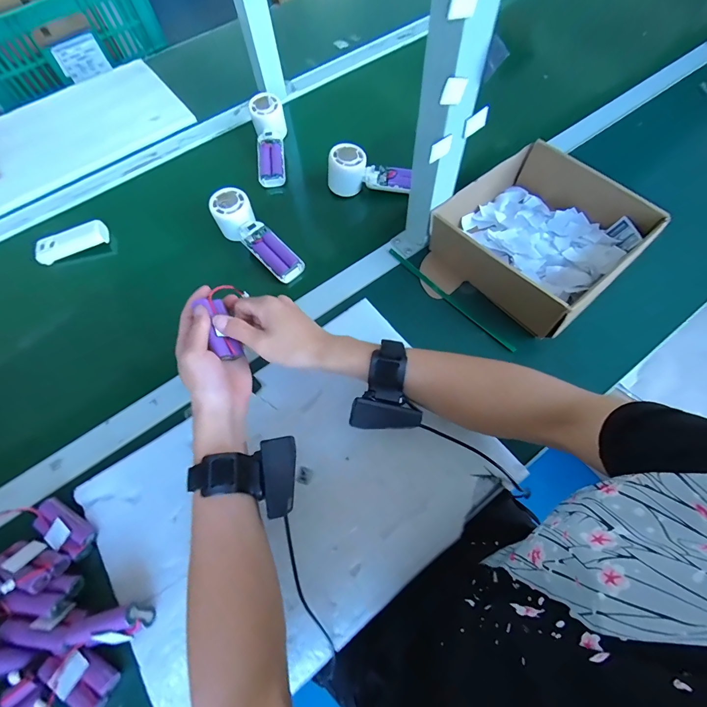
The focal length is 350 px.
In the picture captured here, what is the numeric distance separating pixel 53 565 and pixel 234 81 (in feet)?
3.424

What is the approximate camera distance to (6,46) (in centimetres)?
79.8

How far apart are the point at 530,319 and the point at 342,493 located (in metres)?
0.304

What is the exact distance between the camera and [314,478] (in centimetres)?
38.6

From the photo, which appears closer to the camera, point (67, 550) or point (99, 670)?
point (99, 670)

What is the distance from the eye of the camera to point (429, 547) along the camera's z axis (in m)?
0.351

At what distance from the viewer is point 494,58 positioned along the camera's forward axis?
0.320m

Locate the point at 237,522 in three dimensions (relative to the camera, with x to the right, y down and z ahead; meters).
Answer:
(-0.102, 0.148, 0.307)

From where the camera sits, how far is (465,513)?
36.1cm

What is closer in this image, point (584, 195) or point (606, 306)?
point (584, 195)

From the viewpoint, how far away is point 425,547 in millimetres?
352

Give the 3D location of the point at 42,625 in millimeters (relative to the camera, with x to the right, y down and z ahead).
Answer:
(-283, 248, 320)

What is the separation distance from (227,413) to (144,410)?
0.174 metres

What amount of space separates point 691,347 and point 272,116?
1.044 meters

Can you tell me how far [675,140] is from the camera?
0.789m

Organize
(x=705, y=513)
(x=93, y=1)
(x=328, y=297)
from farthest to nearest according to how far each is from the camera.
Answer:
(x=93, y=1) > (x=328, y=297) > (x=705, y=513)

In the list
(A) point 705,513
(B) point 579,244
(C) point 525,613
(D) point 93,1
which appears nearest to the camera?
(A) point 705,513

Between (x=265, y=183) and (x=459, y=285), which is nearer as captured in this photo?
(x=459, y=285)

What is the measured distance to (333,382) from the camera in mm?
419

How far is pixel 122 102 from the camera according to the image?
70.1 cm

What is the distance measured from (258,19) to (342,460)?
69.2 centimetres

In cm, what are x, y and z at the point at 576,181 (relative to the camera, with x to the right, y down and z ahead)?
(29.8, -23.0, 46.9)

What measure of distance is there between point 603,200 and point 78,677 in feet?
2.524
